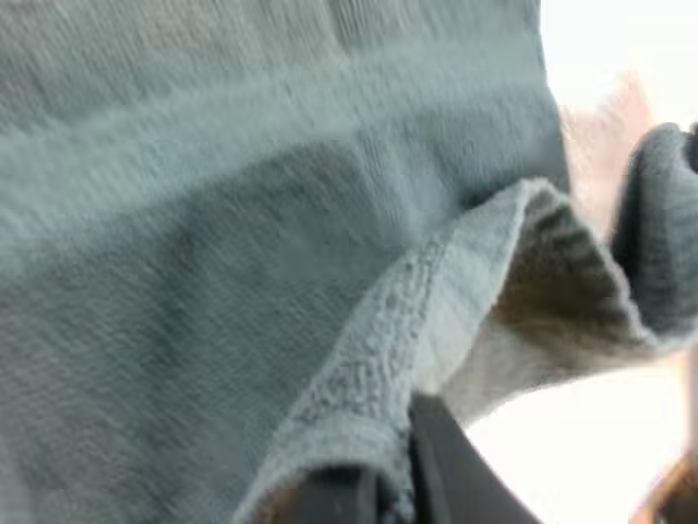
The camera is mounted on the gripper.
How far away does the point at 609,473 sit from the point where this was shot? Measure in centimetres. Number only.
42.0
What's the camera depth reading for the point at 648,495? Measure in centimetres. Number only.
47.8
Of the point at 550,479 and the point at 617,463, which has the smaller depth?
point at 550,479
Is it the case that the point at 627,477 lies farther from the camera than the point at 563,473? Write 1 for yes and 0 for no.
1
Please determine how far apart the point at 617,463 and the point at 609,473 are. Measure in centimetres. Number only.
1.3
